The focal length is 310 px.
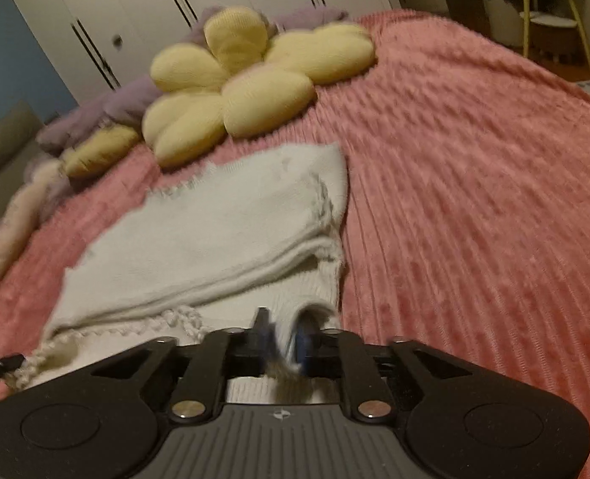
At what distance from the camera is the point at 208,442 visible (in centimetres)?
4.6

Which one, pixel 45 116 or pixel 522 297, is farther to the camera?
pixel 45 116

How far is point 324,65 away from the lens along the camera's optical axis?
45.4 centimetres

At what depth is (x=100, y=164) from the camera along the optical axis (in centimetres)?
75.5

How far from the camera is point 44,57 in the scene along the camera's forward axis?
5.327ft

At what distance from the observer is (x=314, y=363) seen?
9.2 cm

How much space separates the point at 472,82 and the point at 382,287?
31.1cm

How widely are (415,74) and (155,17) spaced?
210.7 cm

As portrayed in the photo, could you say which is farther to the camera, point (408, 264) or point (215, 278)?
point (215, 278)

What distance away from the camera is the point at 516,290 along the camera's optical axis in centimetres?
14.8

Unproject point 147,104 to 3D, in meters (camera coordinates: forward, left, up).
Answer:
(0.714, 0.386, 0.360)

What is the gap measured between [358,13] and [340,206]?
6.636 feet

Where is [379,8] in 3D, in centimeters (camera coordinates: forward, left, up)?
(159.2, -56.6, 149.6)

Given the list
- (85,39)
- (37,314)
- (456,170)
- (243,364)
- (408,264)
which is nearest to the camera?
(243,364)

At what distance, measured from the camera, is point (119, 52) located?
1.76 metres

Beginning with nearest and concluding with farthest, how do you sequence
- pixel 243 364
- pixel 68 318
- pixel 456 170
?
pixel 243 364, pixel 456 170, pixel 68 318

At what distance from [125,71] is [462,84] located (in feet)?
7.87

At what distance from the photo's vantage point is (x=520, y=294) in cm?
14.5

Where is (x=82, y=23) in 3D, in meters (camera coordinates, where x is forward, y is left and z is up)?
(1.529, 1.560, 1.627)

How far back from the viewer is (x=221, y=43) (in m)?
0.62

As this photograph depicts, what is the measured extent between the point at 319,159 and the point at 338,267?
125 mm

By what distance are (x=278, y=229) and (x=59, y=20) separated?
2.73 metres

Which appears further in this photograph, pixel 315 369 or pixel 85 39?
pixel 85 39
